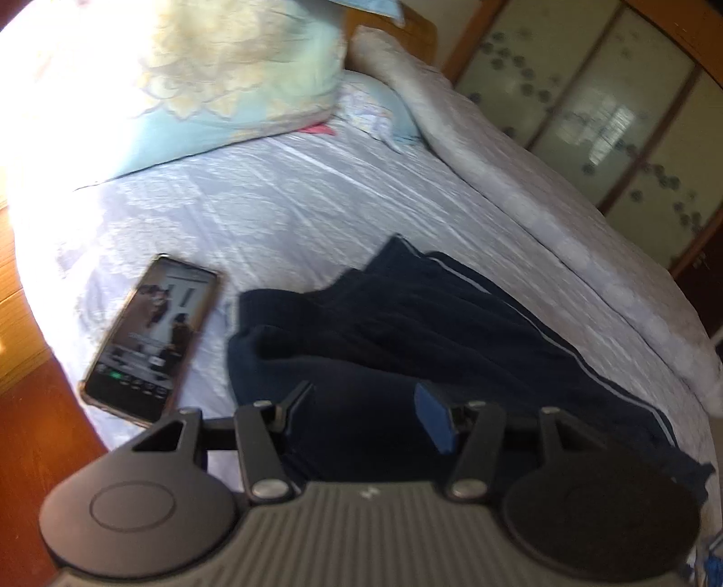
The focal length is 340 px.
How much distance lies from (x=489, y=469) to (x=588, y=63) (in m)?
2.423

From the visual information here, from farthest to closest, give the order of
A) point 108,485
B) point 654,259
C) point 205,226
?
point 654,259
point 205,226
point 108,485

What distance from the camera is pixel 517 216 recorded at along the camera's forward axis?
82.0 cm

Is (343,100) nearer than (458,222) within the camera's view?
No

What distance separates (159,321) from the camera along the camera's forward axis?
0.242 metres

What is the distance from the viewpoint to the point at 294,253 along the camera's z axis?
1.251 ft

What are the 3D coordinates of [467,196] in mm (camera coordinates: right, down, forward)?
(242, -284, 779)

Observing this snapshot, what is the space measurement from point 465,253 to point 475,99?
190.9 centimetres

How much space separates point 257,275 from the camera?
33.6 centimetres

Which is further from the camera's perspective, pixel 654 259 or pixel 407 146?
pixel 654 259

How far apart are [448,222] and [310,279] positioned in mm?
353

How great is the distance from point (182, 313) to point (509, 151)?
4.206ft

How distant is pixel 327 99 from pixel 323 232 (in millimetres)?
395

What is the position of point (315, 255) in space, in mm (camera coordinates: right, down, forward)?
(-65, -66, 395)

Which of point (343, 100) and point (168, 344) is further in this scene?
point (343, 100)

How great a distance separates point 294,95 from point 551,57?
1991mm

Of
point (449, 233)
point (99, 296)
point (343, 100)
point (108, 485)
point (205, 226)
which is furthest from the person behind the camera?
point (343, 100)

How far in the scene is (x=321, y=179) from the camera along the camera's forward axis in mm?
525

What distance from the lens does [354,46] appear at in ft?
2.885

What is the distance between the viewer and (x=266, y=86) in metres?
0.455

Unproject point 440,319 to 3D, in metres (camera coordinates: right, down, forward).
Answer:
(0.083, 0.011, 0.392)

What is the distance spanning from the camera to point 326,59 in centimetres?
54.2

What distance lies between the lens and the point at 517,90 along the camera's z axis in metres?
1.678
